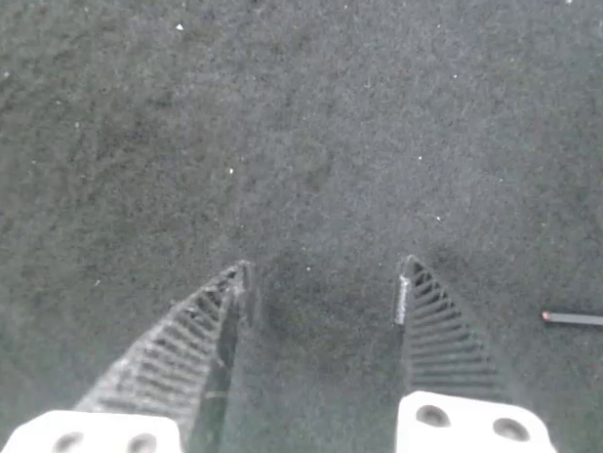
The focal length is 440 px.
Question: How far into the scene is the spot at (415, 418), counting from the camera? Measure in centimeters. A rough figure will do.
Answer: 8 cm

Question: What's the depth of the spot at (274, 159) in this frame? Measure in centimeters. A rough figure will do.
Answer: 13 cm

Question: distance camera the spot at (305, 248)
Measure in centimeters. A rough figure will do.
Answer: 14 cm

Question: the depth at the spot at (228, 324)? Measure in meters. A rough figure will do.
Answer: 0.10 m

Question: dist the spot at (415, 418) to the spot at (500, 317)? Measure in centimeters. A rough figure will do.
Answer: 7 cm

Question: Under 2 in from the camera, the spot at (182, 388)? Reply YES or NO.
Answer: NO

